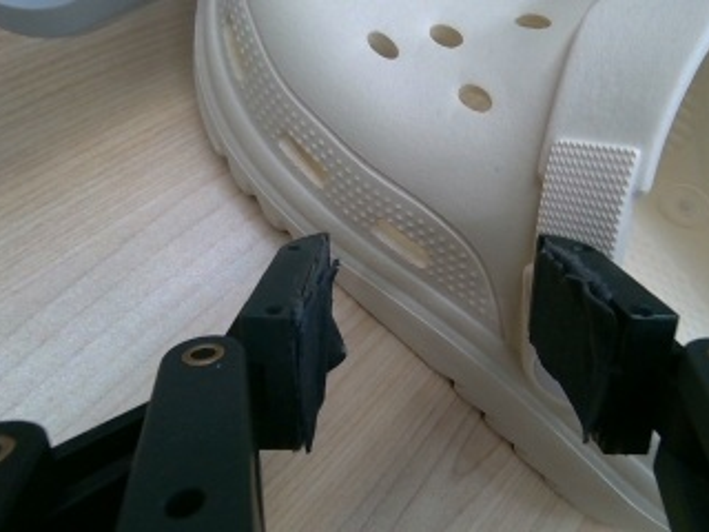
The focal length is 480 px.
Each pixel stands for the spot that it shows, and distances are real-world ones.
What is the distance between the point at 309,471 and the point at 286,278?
0.081 m

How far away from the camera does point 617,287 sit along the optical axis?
0.250ft

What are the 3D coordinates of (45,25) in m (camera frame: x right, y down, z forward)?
(-0.099, -0.077, 0.159)

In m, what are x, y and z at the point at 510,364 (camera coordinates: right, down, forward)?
(0.042, 0.026, 0.125)

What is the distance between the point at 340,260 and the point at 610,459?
93 mm

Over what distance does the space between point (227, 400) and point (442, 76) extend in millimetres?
98

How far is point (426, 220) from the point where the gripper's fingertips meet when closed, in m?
0.023

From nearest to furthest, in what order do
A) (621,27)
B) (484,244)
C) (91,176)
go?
(621,27) < (484,244) < (91,176)

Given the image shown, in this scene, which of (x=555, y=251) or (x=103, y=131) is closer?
(x=555, y=251)

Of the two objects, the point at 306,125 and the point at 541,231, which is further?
the point at 306,125

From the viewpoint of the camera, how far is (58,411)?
0.133 metres

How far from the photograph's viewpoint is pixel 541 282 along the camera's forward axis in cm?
9.3

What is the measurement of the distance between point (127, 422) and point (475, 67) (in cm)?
10.9

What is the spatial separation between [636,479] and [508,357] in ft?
0.163

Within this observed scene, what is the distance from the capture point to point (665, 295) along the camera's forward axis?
15.7cm

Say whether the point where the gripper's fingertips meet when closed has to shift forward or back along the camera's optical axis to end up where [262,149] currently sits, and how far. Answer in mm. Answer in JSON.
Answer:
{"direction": "forward", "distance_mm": 27}

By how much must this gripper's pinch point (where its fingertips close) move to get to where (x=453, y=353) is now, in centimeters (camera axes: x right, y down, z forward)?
(1.1, 1.9, 2.8)

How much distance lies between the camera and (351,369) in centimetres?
15.6

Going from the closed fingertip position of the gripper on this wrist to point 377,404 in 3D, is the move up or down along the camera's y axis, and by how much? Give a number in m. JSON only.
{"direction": "down", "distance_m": 0.038}

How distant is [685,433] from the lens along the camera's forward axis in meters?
0.067

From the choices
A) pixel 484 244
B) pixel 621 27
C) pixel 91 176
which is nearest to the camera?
pixel 621 27

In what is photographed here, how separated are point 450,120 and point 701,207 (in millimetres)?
88

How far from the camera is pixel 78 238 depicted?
14.7cm

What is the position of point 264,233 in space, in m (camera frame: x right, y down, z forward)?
(-0.029, -0.011, 0.162)

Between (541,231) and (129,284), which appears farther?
(129,284)

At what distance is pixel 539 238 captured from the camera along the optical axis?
0.313ft

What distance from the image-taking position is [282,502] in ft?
0.457
